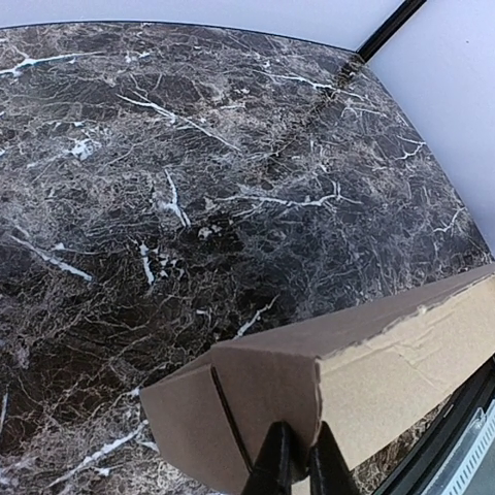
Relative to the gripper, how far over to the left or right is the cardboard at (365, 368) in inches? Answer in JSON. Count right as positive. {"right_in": 1.1}
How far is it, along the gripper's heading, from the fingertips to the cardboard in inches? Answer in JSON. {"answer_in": 1.9}
